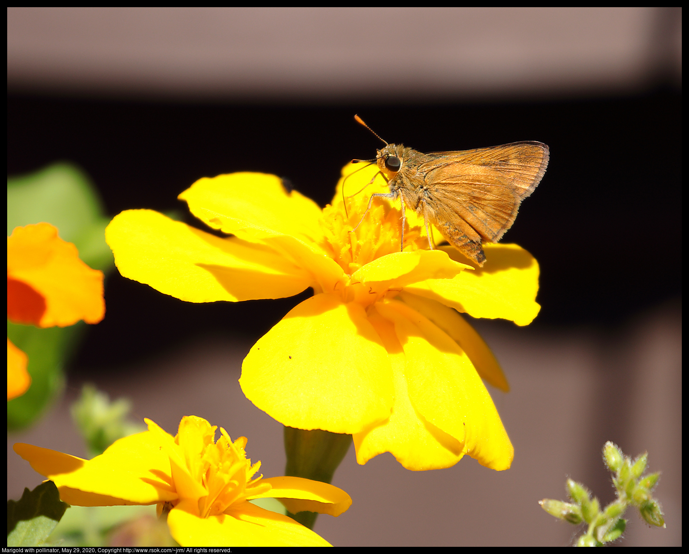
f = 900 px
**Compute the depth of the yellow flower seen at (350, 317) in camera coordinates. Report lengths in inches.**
approximately 3.9 inches

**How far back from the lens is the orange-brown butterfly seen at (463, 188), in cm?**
approximately 11.6 centimetres

